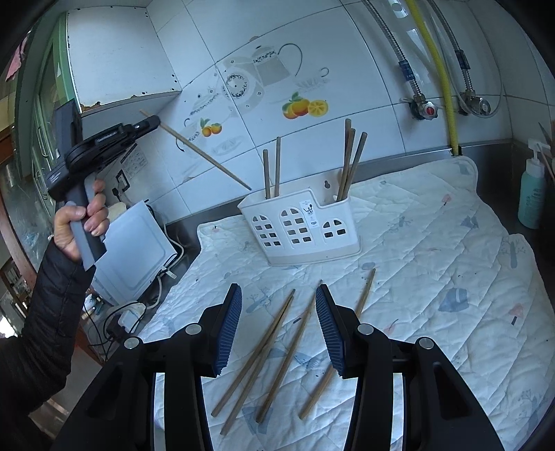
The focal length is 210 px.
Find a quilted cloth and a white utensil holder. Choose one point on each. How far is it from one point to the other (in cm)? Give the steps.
Quilted cloth: at (423, 243), depth ~ 30.1 cm
White utensil holder: at (299, 226), depth ~ 36.0 cm
Offset in the image plane ~ 21.2 cm
Depth offset = 36.0 - 30.1 = 5.9 cm
Straight-line distance = sqrt(offset in the image plane**2 + depth offset**2) = sqrt(21.2**2 + 5.9**2) = 22.0 cm
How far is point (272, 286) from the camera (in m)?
0.385
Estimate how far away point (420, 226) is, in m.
0.335
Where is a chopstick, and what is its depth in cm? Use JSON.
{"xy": [282, 372], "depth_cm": 22.8}
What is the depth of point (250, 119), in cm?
44.5
